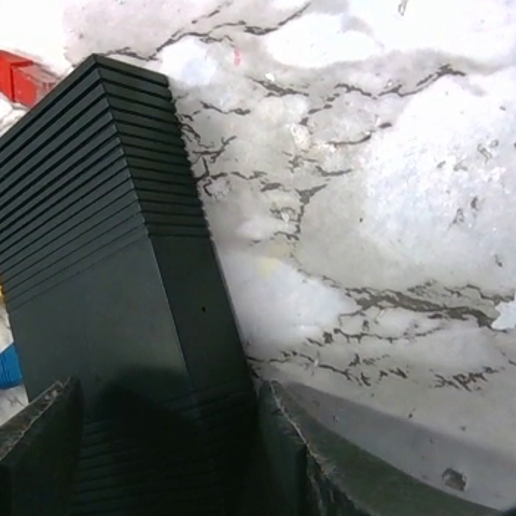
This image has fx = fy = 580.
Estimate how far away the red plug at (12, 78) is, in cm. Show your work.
Actual span: about 1.5 cm
Edge pixels: (3, 93), (27, 59)
Span in the image = sqrt((27 - 3)^2 + (93 - 59)^2) = 42 px
Depth = focal length * actual span / span in the image = 580 * 1.5 / 42 = 20.7 cm
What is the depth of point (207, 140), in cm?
15.9
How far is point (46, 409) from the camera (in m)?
0.121
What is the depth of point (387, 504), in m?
0.071
